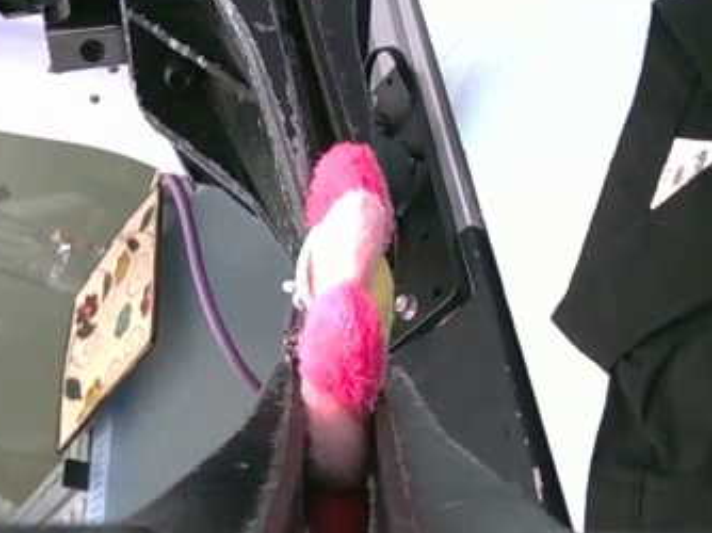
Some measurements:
please estimate depth for the surface at <640, 160> 36.3 centimeters
Need depth of the brooch at <348, 224> from the camera. 12.8 centimeters
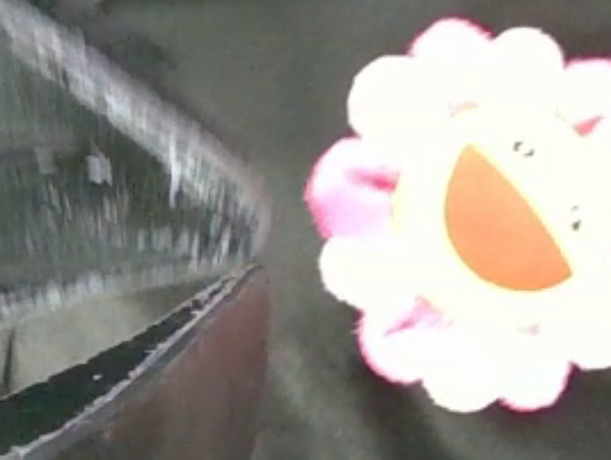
please estimate depth for the untouched pink flower brooch at <497, 218> 16.2 centimeters
Need depth of the surface at <447, 191> from the camera. 16.3 centimeters
